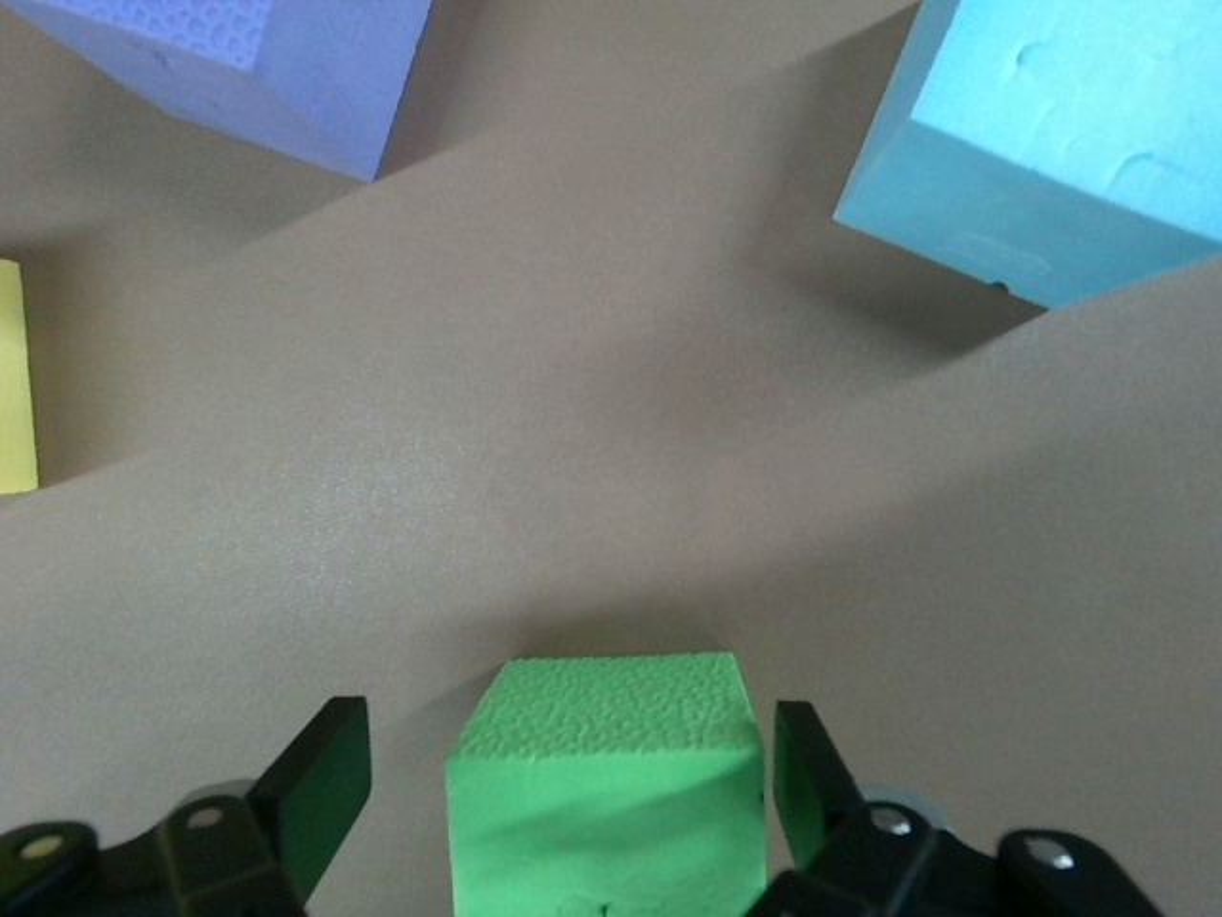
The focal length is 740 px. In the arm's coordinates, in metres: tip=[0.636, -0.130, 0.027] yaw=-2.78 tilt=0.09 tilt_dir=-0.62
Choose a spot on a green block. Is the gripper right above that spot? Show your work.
Green block: pixel (608, 786)
Spot straight below the gripper: (570, 746)
Offset right in the image: about 0.011 m
Offset up in the image: about 0.002 m
Image right, in the arm's axes = (cos(yaw), sin(yaw)) = (cos(-2.78), sin(-2.78)) = (-0.935, -0.354)
Image up, in the arm's axes = (-sin(yaw), cos(yaw)) = (0.354, -0.935)
Move = offset right * image right + offset up * image up = 0.011 * (-0.935, -0.354) + 0.002 * (0.354, -0.935) = (-0.010, -0.006) m
Goal = tip + move = (0.636, -0.130) + (-0.010, -0.006) = (0.626, -0.136) m
Length of the move = sqrt((-0.010)^2 + (-0.006)^2) = 0.012 m
Lined up (within 0.02 m)? 0.012 < 0.02, so yes
